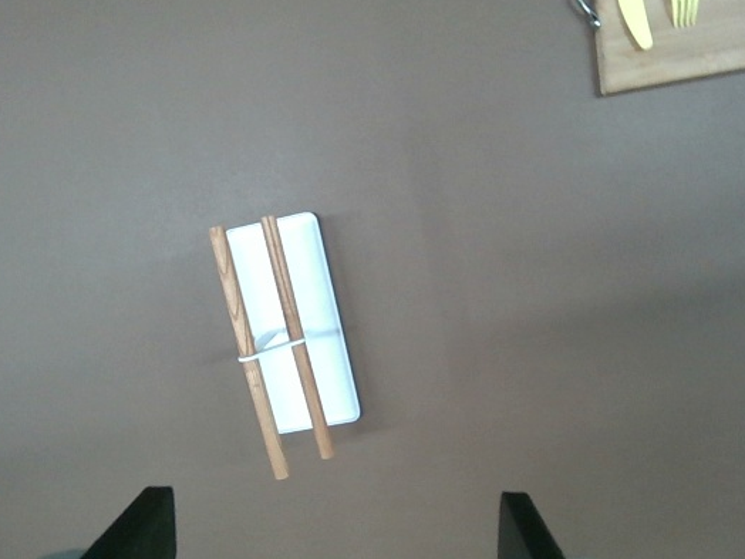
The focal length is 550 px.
1. What's the z-distance of the wooden stick at 218,233 from the camera?
19 in
2. Lining up with the wooden stick at 218,233 — what's the left/right and up/down move for the gripper?
Left: 5 in, then up: 4 in
